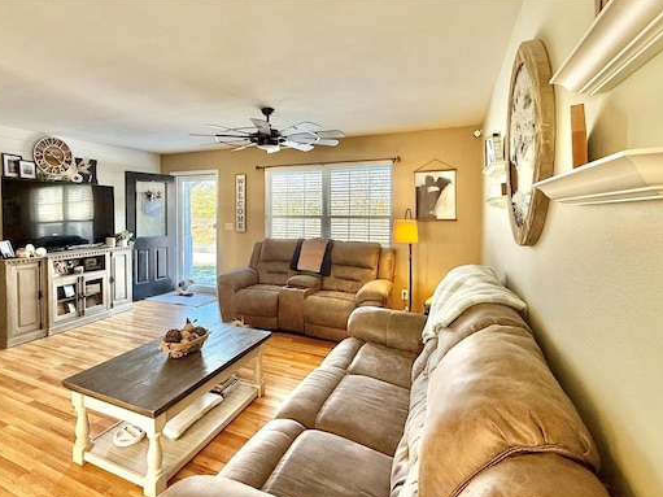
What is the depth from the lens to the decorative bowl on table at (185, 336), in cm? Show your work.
Edge pixels: (165, 354), (207, 328)
Actual span across the line of sight ≈ 32.8 cm
Span in the image = √((207 - 165)² + (354 - 328)²) = 49 px
Focal length ≈ 350 px
Depth = focal length · actual span / span in the image = 350 · 32.8 / 49 = 234.3 cm
